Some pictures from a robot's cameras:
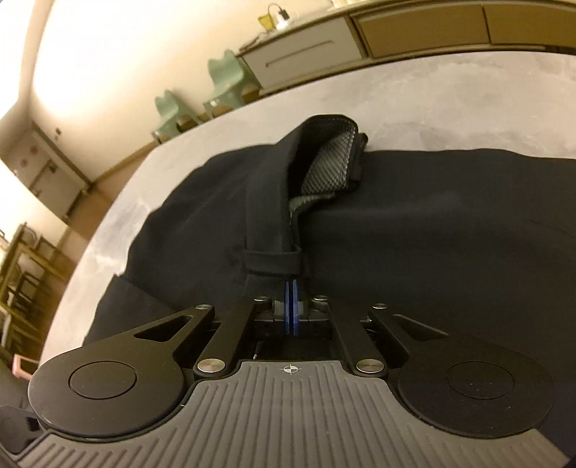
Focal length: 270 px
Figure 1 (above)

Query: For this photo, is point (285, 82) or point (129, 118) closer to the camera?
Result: point (285, 82)
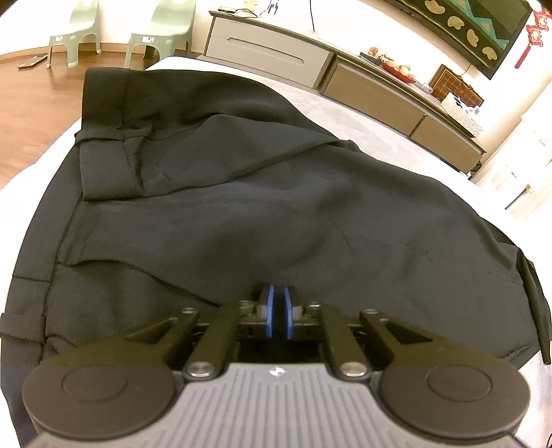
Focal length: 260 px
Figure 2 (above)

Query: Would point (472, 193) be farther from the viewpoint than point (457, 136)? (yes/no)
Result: no
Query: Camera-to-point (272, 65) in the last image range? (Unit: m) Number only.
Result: 1.1
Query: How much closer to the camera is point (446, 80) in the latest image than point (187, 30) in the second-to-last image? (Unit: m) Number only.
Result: 0.2
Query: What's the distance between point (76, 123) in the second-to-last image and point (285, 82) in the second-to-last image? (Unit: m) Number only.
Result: 3.3
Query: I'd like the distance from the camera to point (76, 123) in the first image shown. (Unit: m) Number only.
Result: 2.6
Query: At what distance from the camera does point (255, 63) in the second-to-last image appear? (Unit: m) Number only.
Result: 1.3
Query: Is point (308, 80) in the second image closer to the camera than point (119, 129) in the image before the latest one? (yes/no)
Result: yes
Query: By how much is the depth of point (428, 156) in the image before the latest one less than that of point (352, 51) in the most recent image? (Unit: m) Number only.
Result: 0.9
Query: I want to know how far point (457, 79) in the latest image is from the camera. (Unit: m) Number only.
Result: 1.2
